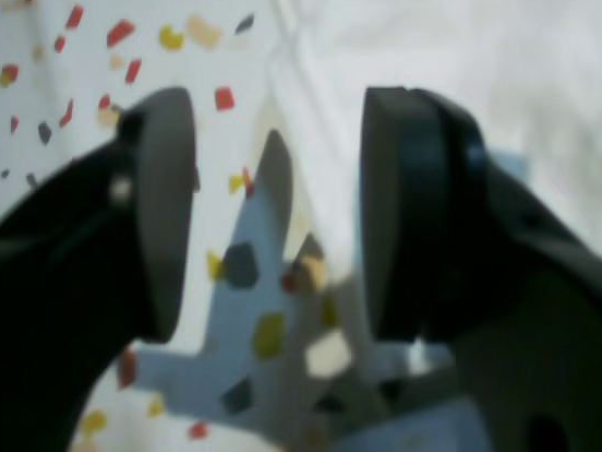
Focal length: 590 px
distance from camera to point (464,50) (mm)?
I'd say 151 mm.
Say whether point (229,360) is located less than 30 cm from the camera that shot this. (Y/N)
Y
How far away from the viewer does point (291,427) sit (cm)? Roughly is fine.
I'd estimate 17 cm.
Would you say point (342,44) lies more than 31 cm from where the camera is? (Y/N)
N
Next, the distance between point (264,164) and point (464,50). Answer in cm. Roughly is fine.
roughly 7 cm
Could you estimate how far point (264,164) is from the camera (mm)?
Around 182 mm.
